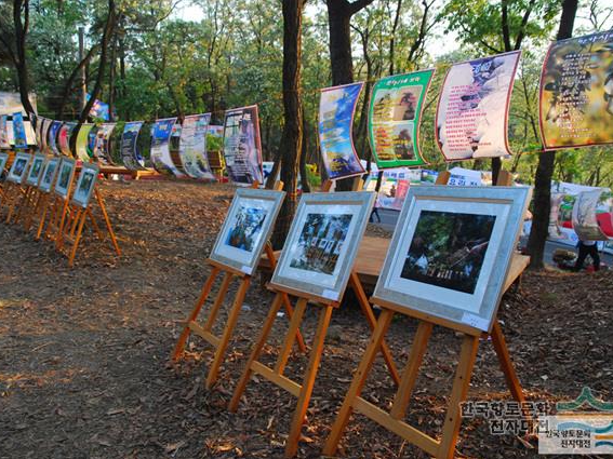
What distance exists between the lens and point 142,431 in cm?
283

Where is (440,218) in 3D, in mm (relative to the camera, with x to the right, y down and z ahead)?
(712, -58, 2515)

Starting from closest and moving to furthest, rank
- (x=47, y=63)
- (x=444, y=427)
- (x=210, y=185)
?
(x=444, y=427)
(x=210, y=185)
(x=47, y=63)

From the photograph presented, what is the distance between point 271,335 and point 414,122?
2.82 metres

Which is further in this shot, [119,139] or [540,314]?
[119,139]

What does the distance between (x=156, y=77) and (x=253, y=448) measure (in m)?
27.2

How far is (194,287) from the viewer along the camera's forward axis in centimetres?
616

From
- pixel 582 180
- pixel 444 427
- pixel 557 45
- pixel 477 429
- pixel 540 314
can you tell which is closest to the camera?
pixel 444 427

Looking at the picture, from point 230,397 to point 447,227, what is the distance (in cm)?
182

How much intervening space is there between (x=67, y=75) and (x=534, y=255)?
2589cm

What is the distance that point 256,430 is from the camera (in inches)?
110

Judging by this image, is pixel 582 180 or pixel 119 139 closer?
pixel 119 139

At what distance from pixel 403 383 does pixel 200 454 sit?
1.21m

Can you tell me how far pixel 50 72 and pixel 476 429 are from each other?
2890 centimetres

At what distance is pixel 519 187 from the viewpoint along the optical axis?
2236mm

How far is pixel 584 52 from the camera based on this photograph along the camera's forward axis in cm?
401

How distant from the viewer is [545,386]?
3.44 metres

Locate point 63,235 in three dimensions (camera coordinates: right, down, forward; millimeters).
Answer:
(-3697, 98, 7073)

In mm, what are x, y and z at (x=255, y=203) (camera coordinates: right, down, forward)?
(-396, -202, 3652)

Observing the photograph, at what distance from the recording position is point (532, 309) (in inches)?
219

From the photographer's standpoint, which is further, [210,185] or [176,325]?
[210,185]

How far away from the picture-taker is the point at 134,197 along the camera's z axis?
11.2 meters

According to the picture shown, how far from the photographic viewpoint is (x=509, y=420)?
8.79 ft
